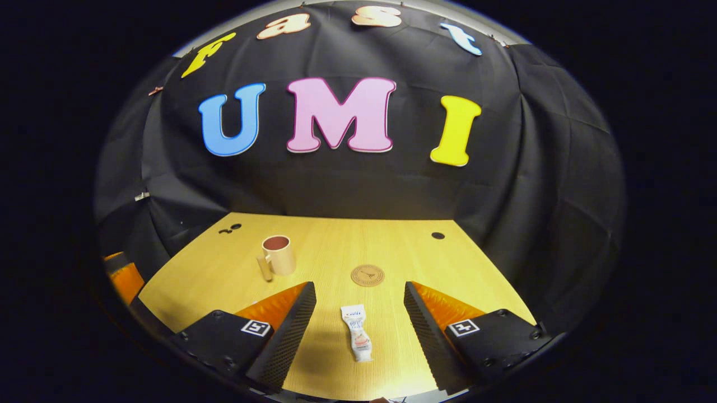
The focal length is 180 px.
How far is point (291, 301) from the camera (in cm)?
10.6
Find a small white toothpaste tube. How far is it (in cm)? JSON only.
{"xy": [358, 332], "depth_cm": 26.9}
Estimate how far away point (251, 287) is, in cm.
36.0
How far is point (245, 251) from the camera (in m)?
0.497
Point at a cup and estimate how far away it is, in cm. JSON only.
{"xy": [278, 255], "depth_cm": 39.5}
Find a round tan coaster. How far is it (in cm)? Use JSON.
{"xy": [367, 276], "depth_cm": 44.7}
